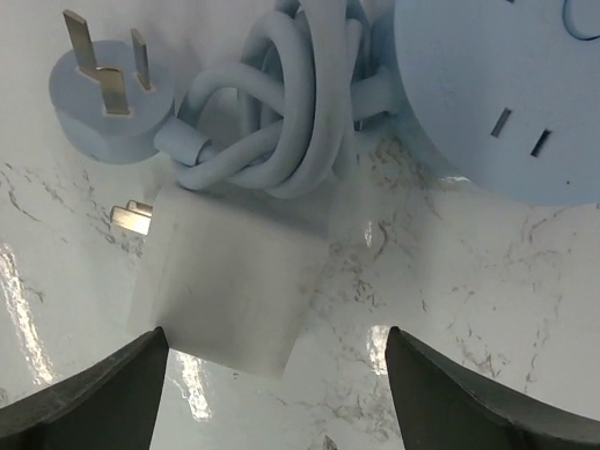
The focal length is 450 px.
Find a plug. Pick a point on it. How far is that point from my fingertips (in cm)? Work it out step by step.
Where the fingertips would meet: pixel (274, 342), depth ≈ 14.9 cm
Plug: pixel (111, 95), depth ≈ 12.8 cm
Forward = object depth − fingertip depth = 12.8 − 14.9 = -2.1 cm
Right of the fingertips ≈ -4.6 cm
Down from the fingertips ≈ -7.3 cm
Distance = √(forward² + right² + down²) = √((-2.1)² + (-4.6)² + (-7.3)²) = 8.9 cm
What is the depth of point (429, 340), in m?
0.177
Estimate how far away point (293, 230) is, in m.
0.133
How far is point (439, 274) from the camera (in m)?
0.169
